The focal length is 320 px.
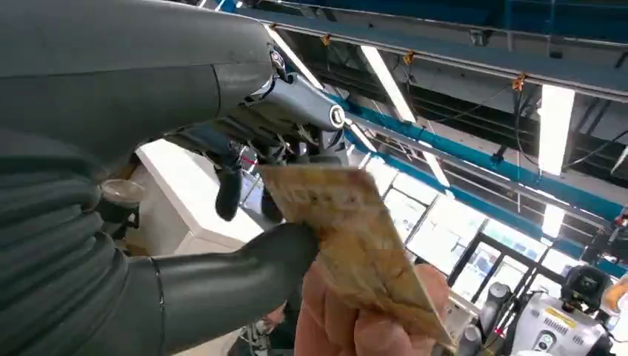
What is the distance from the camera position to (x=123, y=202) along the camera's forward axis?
2.187 ft

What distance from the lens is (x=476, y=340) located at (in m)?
1.536

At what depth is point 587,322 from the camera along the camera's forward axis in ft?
4.273

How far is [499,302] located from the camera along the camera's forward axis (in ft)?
5.132

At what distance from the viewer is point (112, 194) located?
0.651 meters
